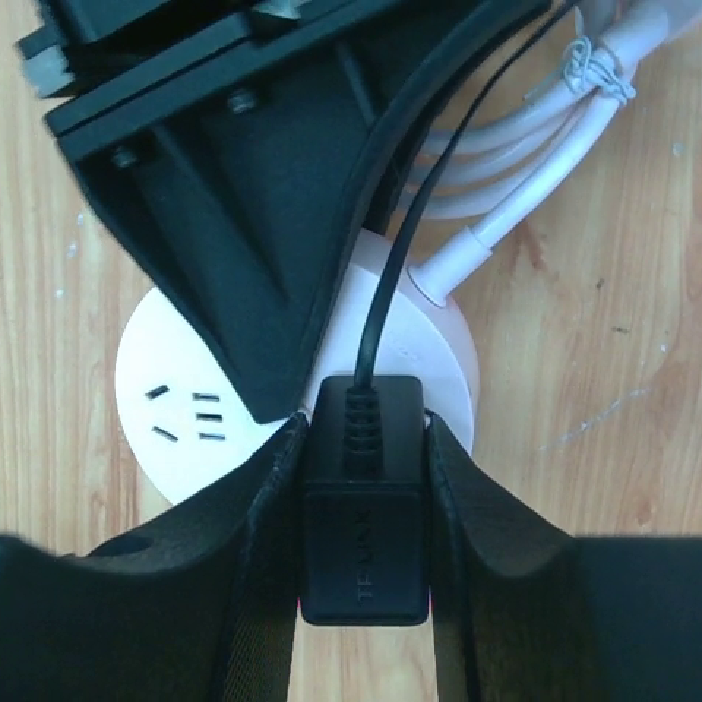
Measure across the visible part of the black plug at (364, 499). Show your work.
Physical span ≈ 4.6 cm
Endpoints: (364, 391), (364, 625)
Span in pixels = 625 − 391 = 234 px
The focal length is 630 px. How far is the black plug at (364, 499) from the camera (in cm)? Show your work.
Depth = focal length × physical span ÷ span in pixels = 630 × 4.6 ÷ 234 = 12.4 cm
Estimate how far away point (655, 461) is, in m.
0.23
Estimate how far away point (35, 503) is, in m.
0.24
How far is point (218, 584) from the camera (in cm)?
6.4
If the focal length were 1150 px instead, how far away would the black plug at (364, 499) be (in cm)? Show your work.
Depth = focal length × physical span ÷ span in pixels = 1150 × 4.6 ÷ 234 = 22.6 cm
